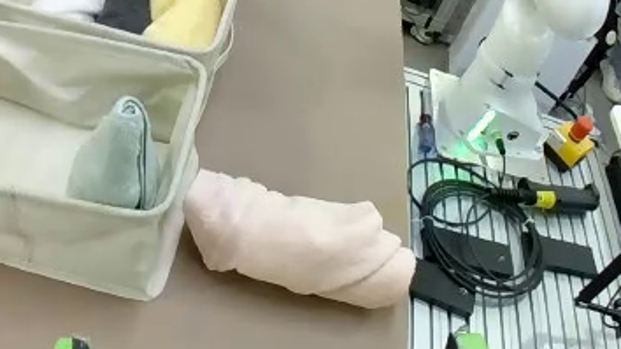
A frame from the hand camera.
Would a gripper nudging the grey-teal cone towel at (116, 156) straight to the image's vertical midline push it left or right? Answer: right
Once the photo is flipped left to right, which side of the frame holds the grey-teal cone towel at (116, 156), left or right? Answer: right
